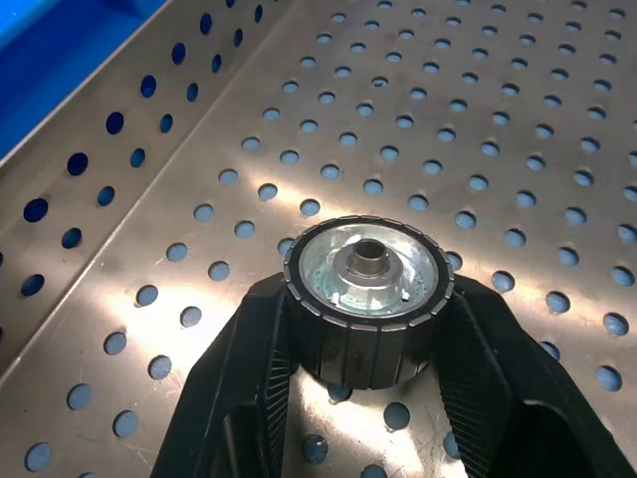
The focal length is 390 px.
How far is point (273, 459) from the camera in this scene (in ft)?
0.22

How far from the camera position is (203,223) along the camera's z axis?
127 mm

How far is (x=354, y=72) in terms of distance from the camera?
16.4 centimetres

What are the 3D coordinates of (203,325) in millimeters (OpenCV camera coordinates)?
(-30, 24, 110)

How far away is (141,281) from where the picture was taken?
0.12m

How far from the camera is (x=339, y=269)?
0.09 meters

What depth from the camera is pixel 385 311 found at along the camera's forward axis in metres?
0.08

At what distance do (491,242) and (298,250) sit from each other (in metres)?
0.07

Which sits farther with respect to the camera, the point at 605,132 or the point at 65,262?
the point at 605,132

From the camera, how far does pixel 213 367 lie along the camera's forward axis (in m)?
0.07

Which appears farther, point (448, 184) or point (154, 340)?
point (448, 184)

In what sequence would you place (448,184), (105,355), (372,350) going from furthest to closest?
(448,184), (105,355), (372,350)

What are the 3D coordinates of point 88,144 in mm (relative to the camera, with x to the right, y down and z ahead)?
(-63, -27, 110)

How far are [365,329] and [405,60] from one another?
5.33 inches

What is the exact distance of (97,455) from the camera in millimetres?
95

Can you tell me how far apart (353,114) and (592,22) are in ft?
0.43

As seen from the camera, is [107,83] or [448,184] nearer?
[107,83]

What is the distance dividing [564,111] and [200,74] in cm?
14.1

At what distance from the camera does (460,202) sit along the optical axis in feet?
0.43

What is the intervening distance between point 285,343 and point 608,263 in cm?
10.5

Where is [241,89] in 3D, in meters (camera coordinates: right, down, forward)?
(-0.029, -0.062, 0.158)

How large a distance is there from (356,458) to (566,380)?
0.173 ft

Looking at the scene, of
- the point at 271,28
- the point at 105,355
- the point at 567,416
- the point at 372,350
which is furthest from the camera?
the point at 271,28
